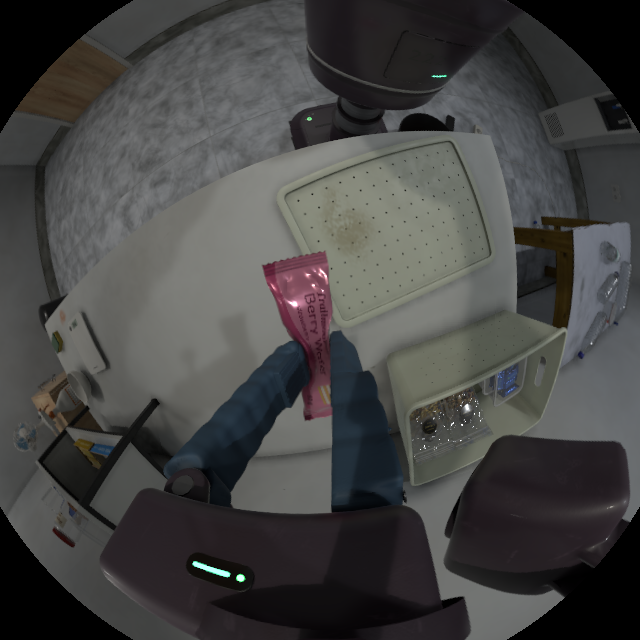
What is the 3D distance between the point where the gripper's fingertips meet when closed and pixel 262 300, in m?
0.29

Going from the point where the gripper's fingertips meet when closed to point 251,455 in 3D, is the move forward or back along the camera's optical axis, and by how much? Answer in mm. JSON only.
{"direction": "back", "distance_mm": 85}

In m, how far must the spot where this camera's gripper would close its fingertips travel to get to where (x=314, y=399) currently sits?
0.05

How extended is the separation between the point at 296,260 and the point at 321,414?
0.526 ft

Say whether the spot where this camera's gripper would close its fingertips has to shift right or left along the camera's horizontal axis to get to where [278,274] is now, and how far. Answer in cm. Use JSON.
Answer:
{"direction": "left", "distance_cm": 4.3}

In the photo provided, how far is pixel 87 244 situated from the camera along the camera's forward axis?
3.210ft

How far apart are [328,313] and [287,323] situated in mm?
33

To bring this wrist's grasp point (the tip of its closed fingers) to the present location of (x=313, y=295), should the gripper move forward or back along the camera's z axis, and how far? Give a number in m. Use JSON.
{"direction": "back", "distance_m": 0.023}

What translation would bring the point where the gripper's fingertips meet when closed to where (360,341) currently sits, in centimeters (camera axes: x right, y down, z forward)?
(7.6, 2.0, 28.4)

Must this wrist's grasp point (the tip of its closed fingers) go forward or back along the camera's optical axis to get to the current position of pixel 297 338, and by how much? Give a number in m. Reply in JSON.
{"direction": "back", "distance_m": 0.020}

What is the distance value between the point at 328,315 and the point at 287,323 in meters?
0.03

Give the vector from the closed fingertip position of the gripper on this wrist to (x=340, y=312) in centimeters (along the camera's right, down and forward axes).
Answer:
(3.0, -4.2, 25.6)

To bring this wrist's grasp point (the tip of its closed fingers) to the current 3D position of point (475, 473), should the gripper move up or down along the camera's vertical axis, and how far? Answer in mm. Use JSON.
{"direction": "down", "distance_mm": 24}

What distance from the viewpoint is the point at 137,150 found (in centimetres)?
79.0

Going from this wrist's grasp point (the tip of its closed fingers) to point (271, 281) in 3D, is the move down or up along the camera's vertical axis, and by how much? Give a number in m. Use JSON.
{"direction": "up", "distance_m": 0.056}

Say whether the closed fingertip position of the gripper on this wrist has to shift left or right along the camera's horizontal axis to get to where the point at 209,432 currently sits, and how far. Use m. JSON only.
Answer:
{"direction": "left", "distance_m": 0.065}

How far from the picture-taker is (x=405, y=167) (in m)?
0.34

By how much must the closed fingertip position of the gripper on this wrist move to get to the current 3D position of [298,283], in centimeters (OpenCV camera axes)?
(-2.8, -5.4, -2.4)

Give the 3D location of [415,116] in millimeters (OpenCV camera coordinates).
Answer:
(446, -951, 665)

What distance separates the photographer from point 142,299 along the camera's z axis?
1.433 ft
